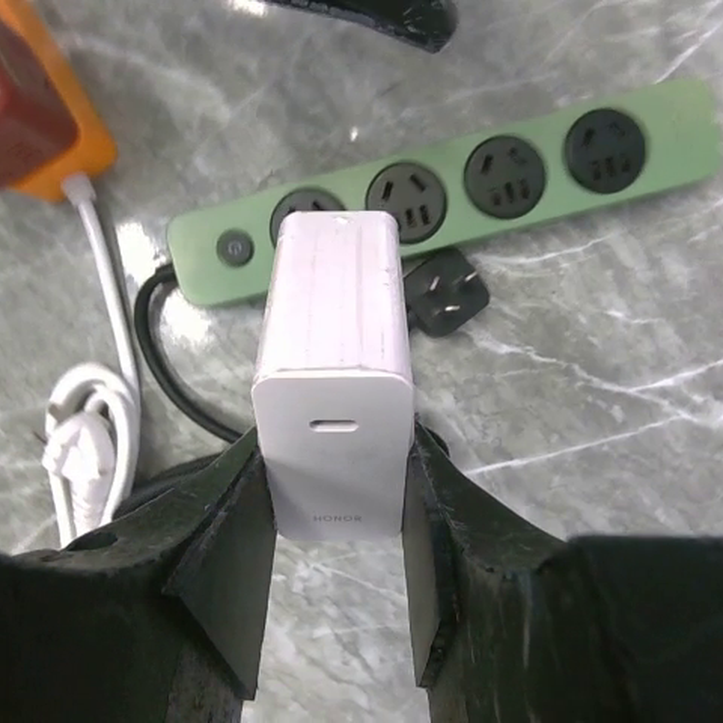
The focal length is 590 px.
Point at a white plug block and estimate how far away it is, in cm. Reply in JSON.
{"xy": [335, 375], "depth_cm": 10.4}
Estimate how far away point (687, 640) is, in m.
0.030
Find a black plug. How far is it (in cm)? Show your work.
Pixel: (445, 289)
Endpoints: (419, 265), (461, 324)
Apparent span = √((461 − 419)² + (324 − 265)²) = 72 px
Actual span ≈ 3.4 cm
Distance from the camera = focal length × actual span ÷ apparent span = 590 × 3.4 ÷ 72 = 27.9 cm
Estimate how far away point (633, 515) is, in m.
0.304
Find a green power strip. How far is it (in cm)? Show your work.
Pixel: (220, 244)
Endpoints: (433, 145), (459, 242)
Apparent span = √((459 − 433)² + (242 − 145)²) = 100 px
Actual span ≈ 4.5 cm
Distance from the camera = focal length × actual span ÷ apparent span = 590 × 4.5 ÷ 100 = 26.6 cm
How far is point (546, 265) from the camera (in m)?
0.293
